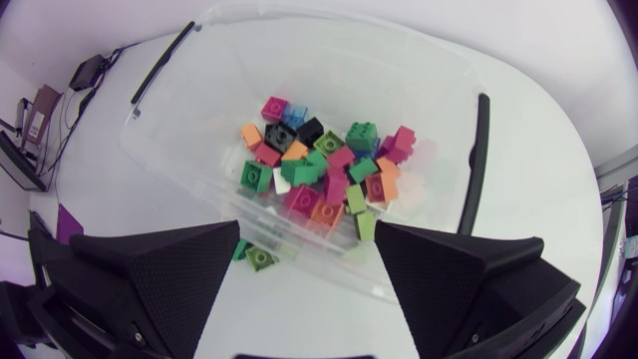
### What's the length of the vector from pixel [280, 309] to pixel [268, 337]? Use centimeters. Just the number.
5.1

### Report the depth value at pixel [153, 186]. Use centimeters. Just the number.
33.3

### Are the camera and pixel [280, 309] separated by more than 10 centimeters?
yes

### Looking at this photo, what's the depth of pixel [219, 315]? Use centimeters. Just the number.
26.1

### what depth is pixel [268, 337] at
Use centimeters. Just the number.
24.6

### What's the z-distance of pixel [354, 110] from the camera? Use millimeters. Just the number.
279

